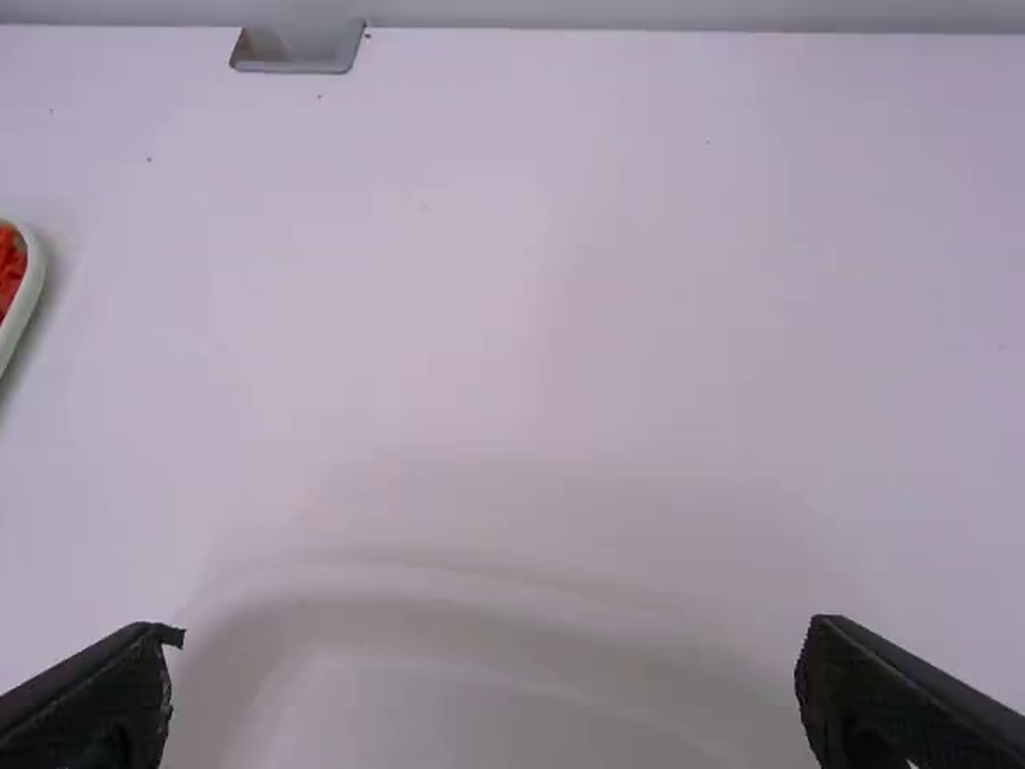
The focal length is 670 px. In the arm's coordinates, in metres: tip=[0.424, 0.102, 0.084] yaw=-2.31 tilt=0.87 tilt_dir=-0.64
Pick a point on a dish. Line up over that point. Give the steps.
Dish: at (482, 713)
Spot straight below the gripper: (538, 681)
Error right in the picture ≈ -0.017 m
Error up in the picture ≈ -0.009 m
Picture right, in the arm's axes = (cos(yaw), sin(yaw)) = (cos(-2.31), sin(-2.31)) = (-0.674, -0.739)
Picture up, in the arm's axes = (-sin(yaw), cos(yaw)) = (0.739, -0.674)
Move = error right × picture right + error up × picture up = -0.017 × (-0.674, -0.739) + (-0.009) × (0.739, -0.674) = (0.005, 0.019) m
New position = tip + move = (0.424, 0.102) + (0.005, 0.019) = (0.429, 0.121) m
Distance to move = √(0.005² + 0.019²) = 0.01965 m
Already lined up (within 0.02 m)? 0.01965 < 0.02, so yes
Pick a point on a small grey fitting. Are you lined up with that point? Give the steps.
Small grey fitting: at (296, 46)
Spot straight below the gripper: (538, 681)
Error right in the picture ≈ -0.113 m
Error up in the picture ≈ 0.304 m
Picture right, in the arm's axes = (cos(yaw), sin(yaw)) = (cos(-2.31), sin(-2.31)) = (-0.674, -0.739)
Picture up, in the arm's axes = (-sin(yaw), cos(yaw)) = (0.739, -0.674)
Move = error right × picture right + error up × picture up = -0.113 × (-0.674, -0.739) + 0.304 × (0.739, -0.674) = (0.301, -0.121) m
New position = tip + move = (0.424, 0.102) + (0.301, -0.121) = (0.725, -0.019) m
Distance to move = √(0.301² + (-0.121)²) = 0.324 m
Lined up (within 0.02 m)? 0.324 ≥ 0.02, so no
